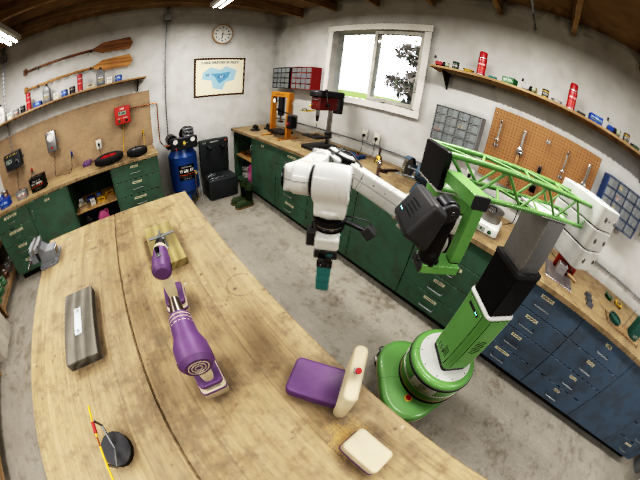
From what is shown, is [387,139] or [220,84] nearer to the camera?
[387,139]

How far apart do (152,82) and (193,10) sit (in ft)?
3.533

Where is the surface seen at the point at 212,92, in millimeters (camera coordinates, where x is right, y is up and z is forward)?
(-1445, 1982, 2732)

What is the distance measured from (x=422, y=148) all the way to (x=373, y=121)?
611 mm

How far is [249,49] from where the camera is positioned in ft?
8.854

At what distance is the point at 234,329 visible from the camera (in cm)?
71.1

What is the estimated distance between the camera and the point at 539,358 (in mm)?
1112

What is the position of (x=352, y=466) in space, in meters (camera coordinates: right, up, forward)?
(0.076, -0.532, 0.412)

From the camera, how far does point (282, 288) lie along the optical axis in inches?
81.80

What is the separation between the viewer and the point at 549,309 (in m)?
1.031

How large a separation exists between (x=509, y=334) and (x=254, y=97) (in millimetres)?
4068

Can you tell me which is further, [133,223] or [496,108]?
[496,108]

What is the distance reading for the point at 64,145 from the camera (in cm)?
165.5

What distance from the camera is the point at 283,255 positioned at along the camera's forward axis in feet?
7.996

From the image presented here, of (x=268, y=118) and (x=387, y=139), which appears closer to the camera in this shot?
(x=387, y=139)

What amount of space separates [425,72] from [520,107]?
868 millimetres

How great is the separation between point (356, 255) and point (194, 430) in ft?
6.316

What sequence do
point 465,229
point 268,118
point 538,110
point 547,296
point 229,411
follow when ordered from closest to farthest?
point 465,229 < point 229,411 < point 547,296 < point 538,110 < point 268,118

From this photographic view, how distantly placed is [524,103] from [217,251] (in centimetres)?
225.7

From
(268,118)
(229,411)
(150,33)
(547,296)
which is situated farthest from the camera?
(268,118)

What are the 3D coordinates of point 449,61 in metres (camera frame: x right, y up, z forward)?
(1.087, 1.498, 1.517)

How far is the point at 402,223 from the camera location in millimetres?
423

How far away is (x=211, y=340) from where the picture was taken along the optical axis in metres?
0.664
